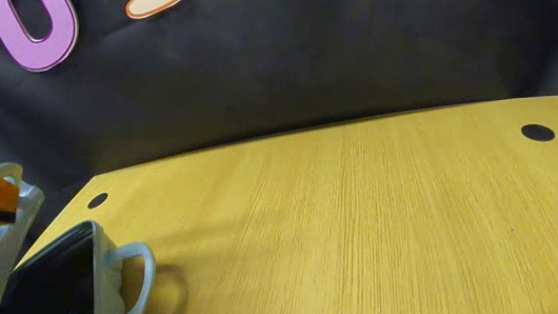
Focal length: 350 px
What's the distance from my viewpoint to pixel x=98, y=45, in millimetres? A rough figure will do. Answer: 578 mm
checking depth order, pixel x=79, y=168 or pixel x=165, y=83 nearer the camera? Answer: pixel x=165, y=83
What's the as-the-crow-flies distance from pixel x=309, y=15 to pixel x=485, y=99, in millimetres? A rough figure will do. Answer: 367 mm
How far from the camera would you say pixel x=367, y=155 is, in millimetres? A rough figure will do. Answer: 511 mm
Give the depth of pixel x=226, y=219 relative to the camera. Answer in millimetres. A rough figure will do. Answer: 468 mm
